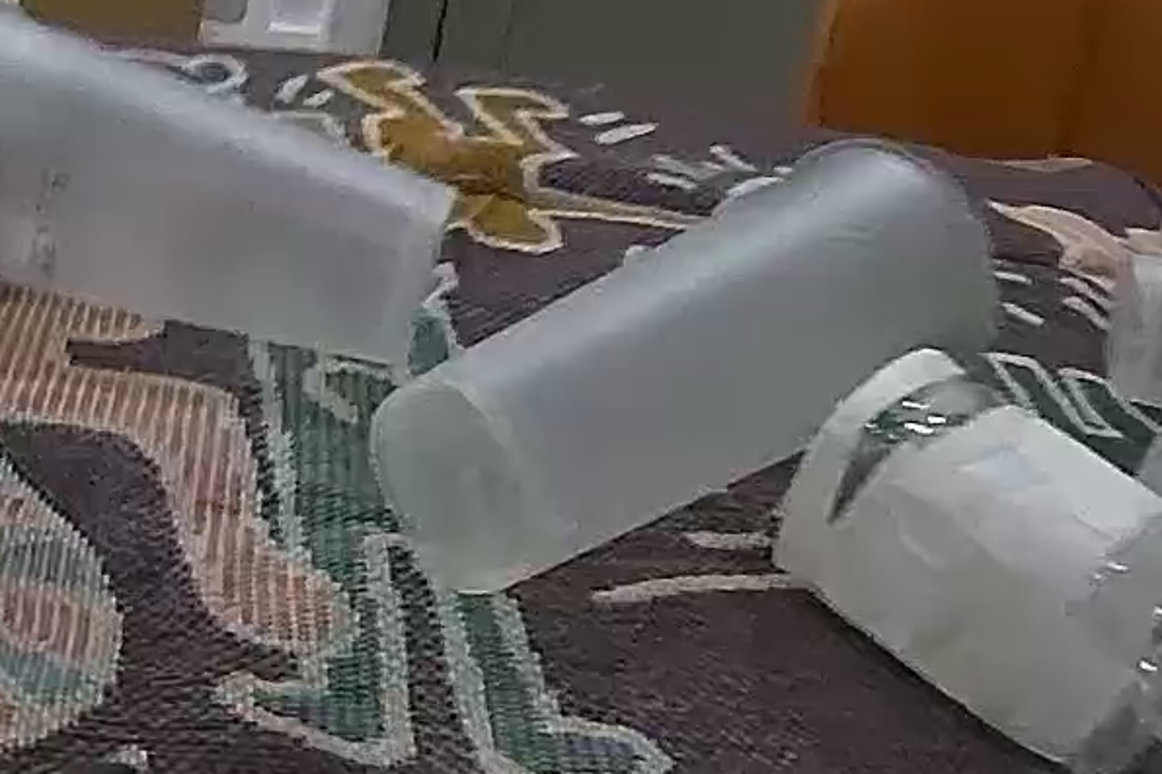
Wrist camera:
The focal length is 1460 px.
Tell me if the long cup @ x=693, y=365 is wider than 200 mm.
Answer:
No
